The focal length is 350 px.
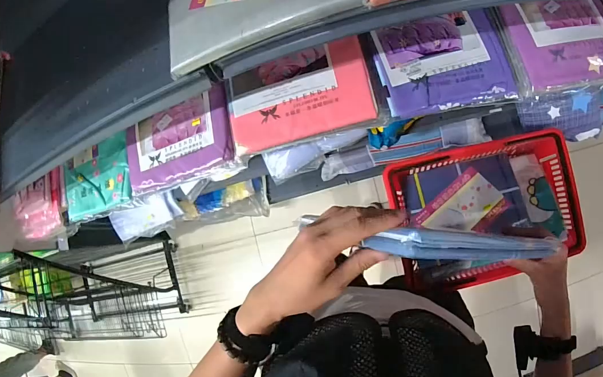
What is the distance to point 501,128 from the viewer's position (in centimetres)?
129.7

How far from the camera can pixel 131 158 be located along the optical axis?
76.5 centimetres

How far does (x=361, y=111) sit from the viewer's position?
0.615m

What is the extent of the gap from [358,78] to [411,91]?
0.328 ft

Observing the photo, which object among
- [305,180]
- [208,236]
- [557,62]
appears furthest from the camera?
[208,236]

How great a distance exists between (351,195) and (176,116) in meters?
0.914

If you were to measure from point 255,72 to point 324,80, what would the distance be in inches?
5.67

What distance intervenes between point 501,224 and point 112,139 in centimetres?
97.2

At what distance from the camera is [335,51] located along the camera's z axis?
24.85 inches

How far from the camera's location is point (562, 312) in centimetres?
37.7

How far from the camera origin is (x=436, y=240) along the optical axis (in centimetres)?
29.4

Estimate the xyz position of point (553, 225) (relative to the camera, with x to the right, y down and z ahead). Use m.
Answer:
(0.608, 0.088, 0.690)

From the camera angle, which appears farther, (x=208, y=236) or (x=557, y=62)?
(x=208, y=236)

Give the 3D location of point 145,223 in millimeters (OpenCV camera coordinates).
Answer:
(-581, 123, 1200)

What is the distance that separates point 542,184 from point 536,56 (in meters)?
0.382

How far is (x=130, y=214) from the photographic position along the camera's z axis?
4.000ft

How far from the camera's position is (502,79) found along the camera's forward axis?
573 millimetres

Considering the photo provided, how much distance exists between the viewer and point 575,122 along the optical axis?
0.764 metres

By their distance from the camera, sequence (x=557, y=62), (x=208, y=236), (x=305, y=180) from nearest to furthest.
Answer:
(x=557, y=62)
(x=305, y=180)
(x=208, y=236)

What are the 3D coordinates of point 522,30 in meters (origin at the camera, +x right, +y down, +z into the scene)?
(0.412, -0.311, 0.523)

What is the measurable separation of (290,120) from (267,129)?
0.046 m
